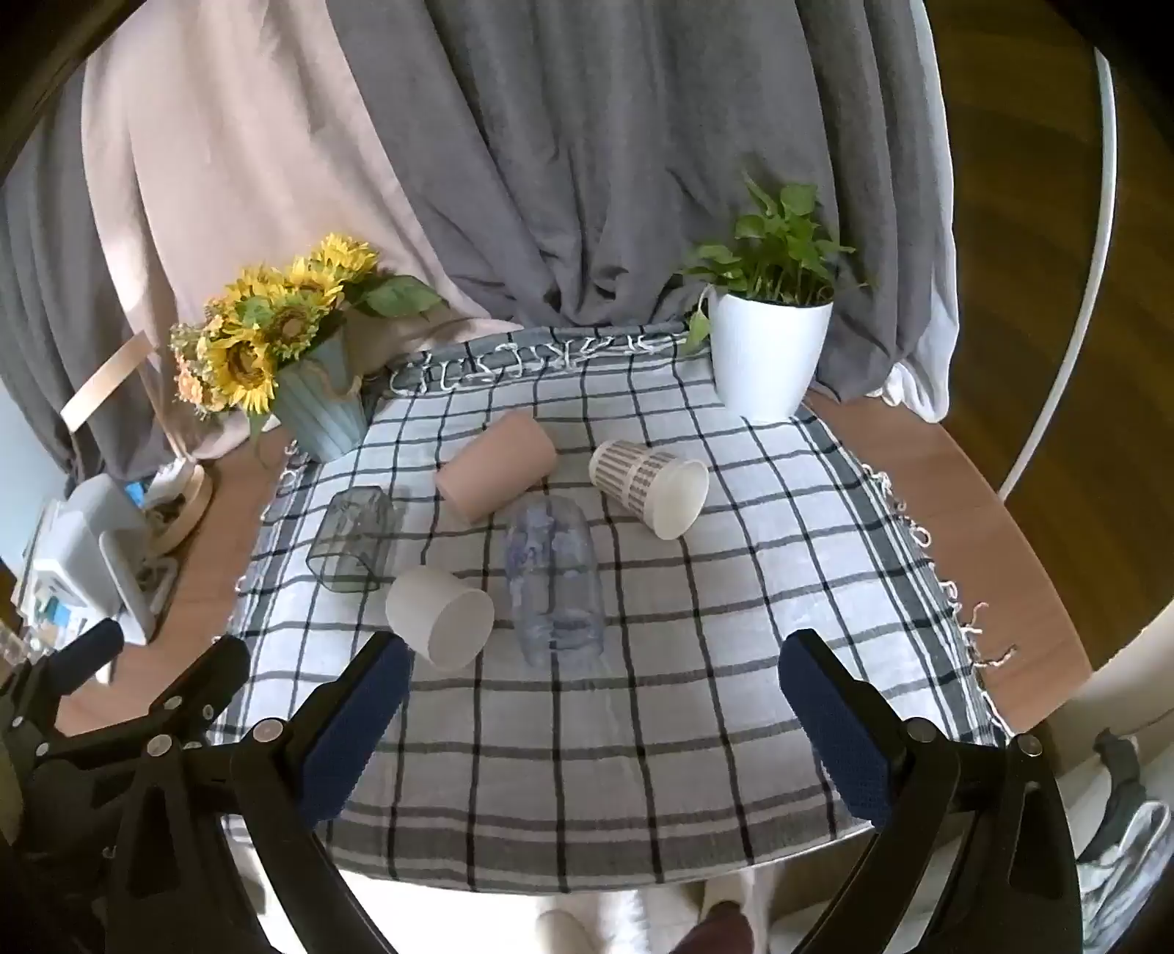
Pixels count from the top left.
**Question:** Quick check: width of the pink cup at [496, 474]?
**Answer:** 6.9 cm

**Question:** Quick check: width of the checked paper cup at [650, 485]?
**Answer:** 6.1 cm

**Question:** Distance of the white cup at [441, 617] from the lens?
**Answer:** 29.4 cm

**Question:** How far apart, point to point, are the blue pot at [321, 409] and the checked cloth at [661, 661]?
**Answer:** 47.8 cm

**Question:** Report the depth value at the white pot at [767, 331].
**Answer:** 40.9 cm

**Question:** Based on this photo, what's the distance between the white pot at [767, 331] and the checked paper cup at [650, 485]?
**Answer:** 20.9 cm

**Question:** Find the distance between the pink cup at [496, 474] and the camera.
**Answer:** 41.3 cm

